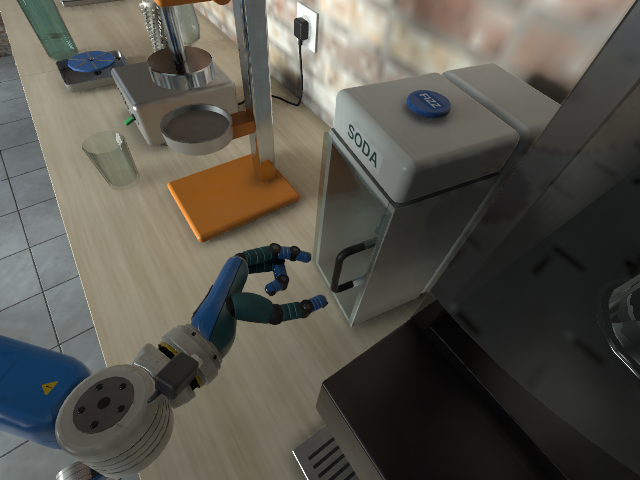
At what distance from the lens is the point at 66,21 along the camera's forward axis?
116.6cm

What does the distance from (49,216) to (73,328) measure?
74.0 cm

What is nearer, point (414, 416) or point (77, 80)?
point (414, 416)

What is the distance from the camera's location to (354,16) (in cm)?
64.7

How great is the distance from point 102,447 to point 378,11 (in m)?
0.727

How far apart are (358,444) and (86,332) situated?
5.319ft

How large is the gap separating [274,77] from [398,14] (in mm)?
557

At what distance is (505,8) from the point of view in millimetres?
427

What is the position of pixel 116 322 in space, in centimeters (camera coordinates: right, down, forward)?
(-32.6, 13.2, 51.5)

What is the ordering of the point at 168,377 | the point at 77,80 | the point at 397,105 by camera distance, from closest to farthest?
1. the point at 168,377
2. the point at 397,105
3. the point at 77,80

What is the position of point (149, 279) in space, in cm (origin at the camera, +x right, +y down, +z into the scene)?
(-30.0, 6.9, 56.5)

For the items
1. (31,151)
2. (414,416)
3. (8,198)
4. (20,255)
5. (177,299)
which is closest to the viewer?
(414,416)

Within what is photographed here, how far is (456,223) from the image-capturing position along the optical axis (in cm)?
39.9

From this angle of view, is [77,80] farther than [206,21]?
No

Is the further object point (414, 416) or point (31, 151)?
point (31, 151)

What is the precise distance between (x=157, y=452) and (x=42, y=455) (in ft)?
4.315

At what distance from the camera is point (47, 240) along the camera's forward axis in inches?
65.19

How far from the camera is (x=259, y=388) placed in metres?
0.471

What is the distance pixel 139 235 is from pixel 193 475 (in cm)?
41.9

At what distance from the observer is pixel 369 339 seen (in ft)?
1.728

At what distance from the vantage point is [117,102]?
2.895ft

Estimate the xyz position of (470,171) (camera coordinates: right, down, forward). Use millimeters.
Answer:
(147, -67, 315)

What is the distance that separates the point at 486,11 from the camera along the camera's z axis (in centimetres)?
44.7
